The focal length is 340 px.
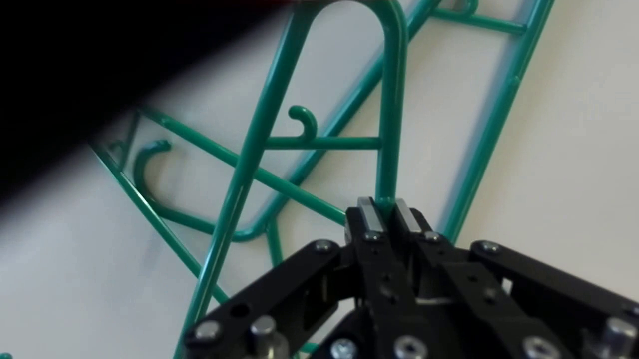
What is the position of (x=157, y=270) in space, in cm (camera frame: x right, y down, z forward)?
(-12.7, 7.4, 27.8)

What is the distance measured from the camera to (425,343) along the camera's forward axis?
0.07 meters

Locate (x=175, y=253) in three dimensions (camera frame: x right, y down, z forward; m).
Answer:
(-0.109, 0.058, 0.268)

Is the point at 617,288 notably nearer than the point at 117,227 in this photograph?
Yes

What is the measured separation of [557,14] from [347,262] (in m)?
0.17

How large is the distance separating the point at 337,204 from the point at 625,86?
0.552 ft

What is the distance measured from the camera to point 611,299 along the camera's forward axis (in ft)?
0.31

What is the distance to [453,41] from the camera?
192mm

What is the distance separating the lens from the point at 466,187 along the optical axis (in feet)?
0.67

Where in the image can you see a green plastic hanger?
[392, 114]

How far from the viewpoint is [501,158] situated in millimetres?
199

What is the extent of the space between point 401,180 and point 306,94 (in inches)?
3.21

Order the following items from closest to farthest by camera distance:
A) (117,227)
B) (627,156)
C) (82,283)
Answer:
1. (627,156)
2. (117,227)
3. (82,283)

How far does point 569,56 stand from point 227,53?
197 millimetres

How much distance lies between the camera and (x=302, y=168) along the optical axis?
0.737 ft

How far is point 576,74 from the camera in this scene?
7.18 inches

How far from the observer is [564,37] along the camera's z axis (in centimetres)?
18.0

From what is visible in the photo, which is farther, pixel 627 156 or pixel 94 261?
pixel 94 261
